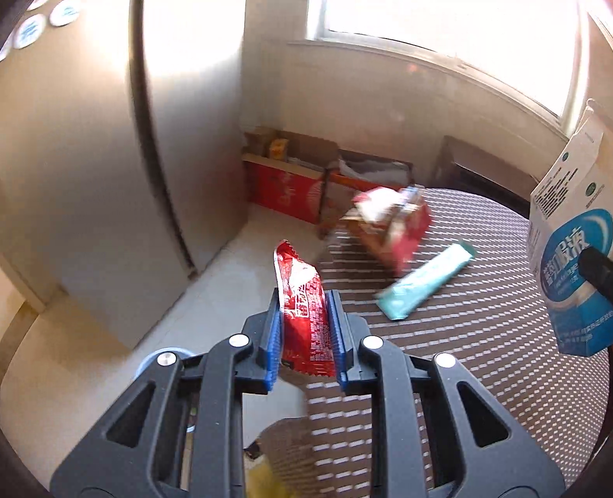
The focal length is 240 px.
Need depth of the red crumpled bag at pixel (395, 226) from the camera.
21.3 cm
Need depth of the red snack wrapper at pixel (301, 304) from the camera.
11.0 cm
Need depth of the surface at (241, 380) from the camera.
6.7 cm
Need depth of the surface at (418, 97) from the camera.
84.6 cm
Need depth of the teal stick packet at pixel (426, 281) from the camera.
21.4 cm
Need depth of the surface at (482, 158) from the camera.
73.9 cm
